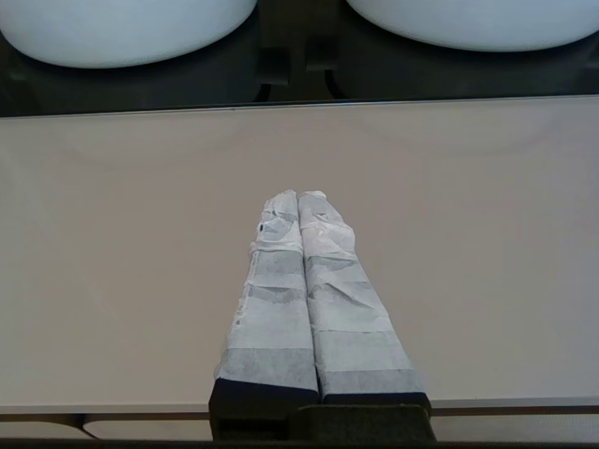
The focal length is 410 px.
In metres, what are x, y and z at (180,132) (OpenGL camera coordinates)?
(-0.108, 0.082, -0.356)

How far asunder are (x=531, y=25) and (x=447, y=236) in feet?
0.89

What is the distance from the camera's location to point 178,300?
24.8 cm

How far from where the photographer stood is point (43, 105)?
0.38 meters

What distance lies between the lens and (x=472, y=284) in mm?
267

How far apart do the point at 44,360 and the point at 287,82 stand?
32.3 centimetres

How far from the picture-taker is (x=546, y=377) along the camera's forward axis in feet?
0.75

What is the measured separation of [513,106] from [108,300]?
1.262 feet

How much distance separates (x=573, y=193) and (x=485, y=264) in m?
0.11

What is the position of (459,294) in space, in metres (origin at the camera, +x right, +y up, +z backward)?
(0.100, -0.044, -0.262)

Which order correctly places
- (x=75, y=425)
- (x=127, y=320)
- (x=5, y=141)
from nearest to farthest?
(x=75, y=425)
(x=127, y=320)
(x=5, y=141)

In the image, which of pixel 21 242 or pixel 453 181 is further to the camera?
pixel 453 181

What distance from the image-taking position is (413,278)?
268 mm

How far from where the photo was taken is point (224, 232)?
28.3 cm

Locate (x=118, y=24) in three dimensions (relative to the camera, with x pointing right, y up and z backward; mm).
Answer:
(-176, 196, -379)

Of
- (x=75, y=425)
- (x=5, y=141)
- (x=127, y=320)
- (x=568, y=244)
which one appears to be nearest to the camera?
(x=75, y=425)

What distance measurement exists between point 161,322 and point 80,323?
0.05 m

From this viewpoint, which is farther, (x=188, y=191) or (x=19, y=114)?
(x=19, y=114)

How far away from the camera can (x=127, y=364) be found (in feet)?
0.72

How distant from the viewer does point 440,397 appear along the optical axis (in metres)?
0.22

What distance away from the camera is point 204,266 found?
266 mm

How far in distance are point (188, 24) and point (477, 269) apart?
1.170 feet

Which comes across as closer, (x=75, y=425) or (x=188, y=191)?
(x=75, y=425)
